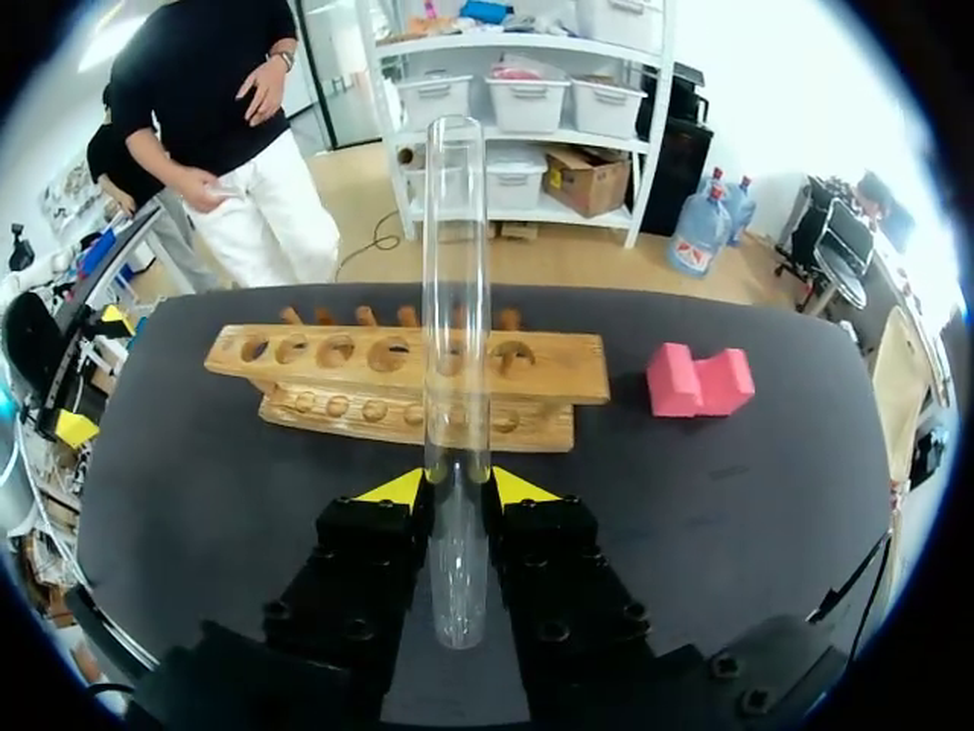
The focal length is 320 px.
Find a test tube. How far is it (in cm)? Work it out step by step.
Location: (454, 221)
Edge pixels: (425, 382), (484, 382)
Size in the image = 484 - 425 = 59 px
Physical size ≈ 1.8 cm
Depth = focal length · physical size / size in the image = 320 · 1.8 / 59 = 9.8 cm
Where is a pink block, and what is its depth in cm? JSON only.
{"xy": [671, 373], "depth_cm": 19.0}
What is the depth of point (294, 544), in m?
0.174
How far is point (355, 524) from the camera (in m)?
0.068
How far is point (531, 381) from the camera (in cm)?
14.1
